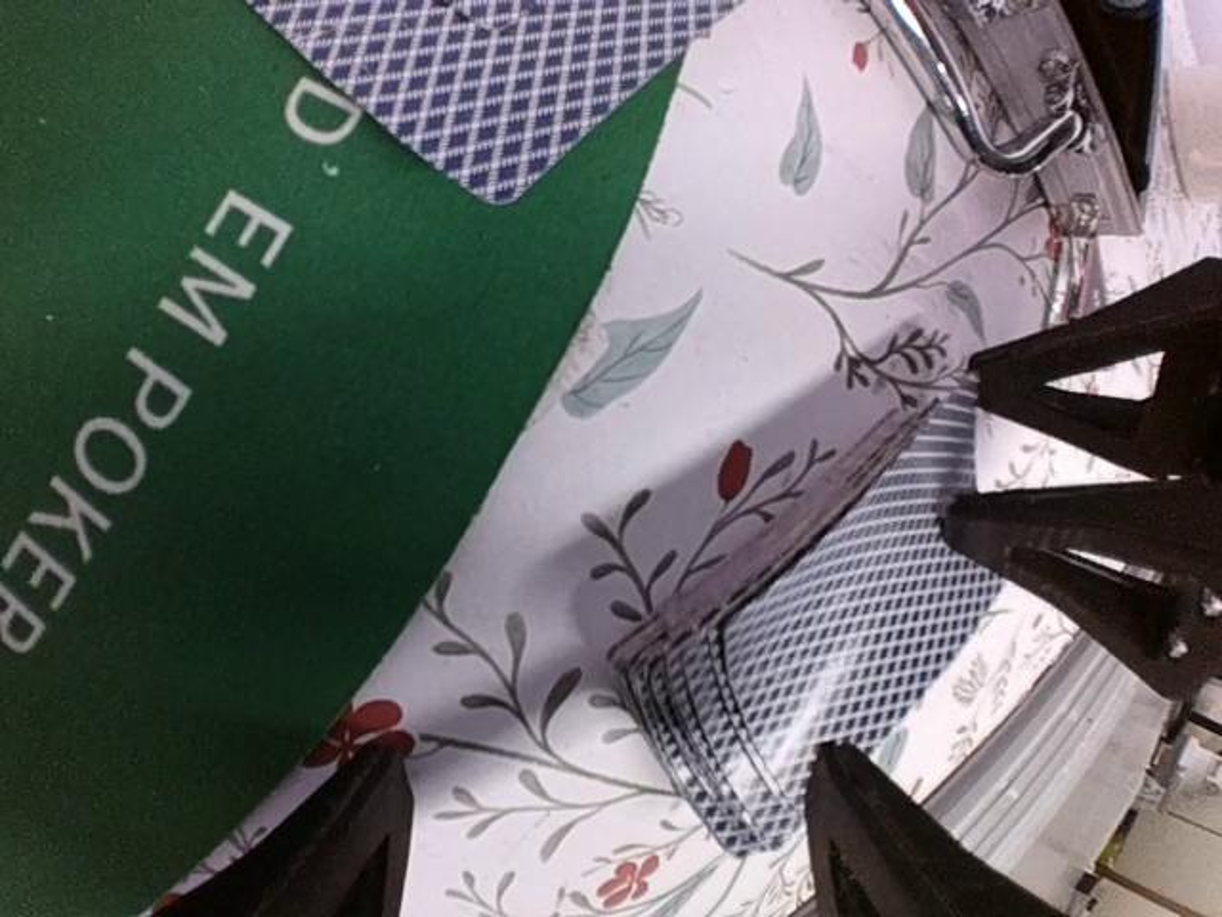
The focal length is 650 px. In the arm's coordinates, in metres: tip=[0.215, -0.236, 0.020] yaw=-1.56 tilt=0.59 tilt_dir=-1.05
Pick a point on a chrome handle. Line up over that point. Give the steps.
Chrome handle: pixel (1062, 128)
Where the gripper would land: (556, 724)
Gap right in the image ≈ 0.139 m
Gap up in the image ≈ 0.132 m
Image right, in the arm's axes = (cos(yaw), sin(yaw)) = (cos(-1.56), sin(-1.56)) = (0.011, -1.000)
Image up, in the arm's axes = (-sin(yaw), cos(yaw)) = (1.000, 0.011)
Move = gap right × image right + gap up × image up = 0.139 × (0.011, -1.000) + 0.132 × (1.000, 0.011) = (0.134, -0.138) m
New position = tip + move = (0.215, -0.236) + (0.134, -0.138) = (0.349, -0.374) m
Length of the move = √(0.134² + (-0.138)²) = 0.192 m
Lined up to begin with (within 0.02 m)? 0.192 ≥ 0.02, so no
